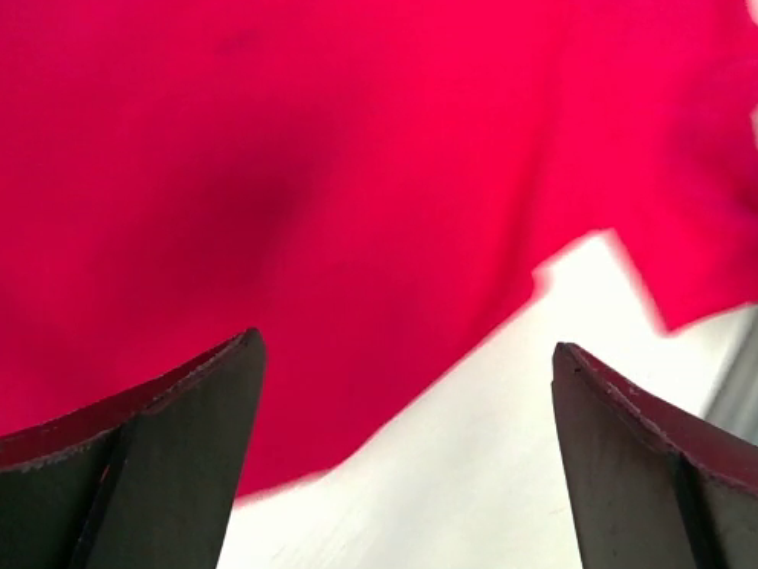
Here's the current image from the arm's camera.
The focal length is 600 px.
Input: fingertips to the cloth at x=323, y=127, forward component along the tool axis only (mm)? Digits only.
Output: 162
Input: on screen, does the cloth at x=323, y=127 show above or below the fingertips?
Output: Above
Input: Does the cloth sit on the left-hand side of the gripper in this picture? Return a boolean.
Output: True
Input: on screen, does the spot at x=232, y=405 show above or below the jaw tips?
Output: Below
